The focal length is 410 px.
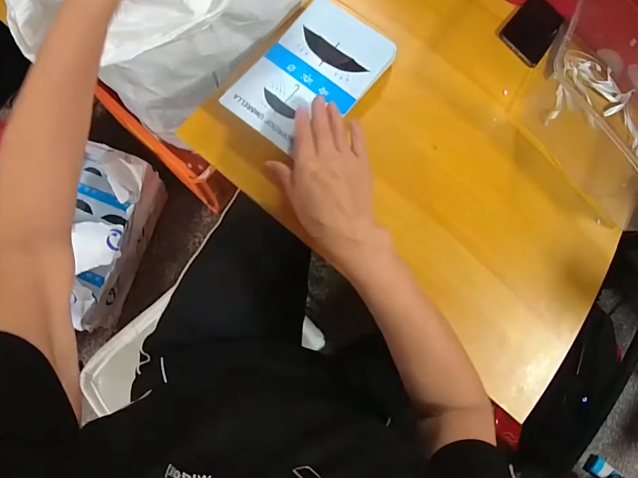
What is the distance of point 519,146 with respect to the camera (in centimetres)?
51.3

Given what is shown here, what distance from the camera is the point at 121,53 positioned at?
1.157 feet

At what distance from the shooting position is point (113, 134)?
0.996 metres

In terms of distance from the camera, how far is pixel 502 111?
0.519 metres

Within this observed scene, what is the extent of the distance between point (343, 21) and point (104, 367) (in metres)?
0.638

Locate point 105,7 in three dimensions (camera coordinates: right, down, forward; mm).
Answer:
(-139, -156, 218)

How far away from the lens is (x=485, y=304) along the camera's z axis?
501 millimetres

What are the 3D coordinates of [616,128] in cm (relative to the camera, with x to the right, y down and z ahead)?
(51.3, -16.2, 54.5)

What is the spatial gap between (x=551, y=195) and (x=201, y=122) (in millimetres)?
482

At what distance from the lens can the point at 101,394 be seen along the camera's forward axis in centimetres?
58.9

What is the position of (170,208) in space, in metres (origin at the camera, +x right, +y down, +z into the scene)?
(-0.373, -0.074, 0.990)

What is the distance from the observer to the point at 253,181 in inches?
19.14

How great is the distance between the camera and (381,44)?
46.1 cm

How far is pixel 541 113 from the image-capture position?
0.521 m
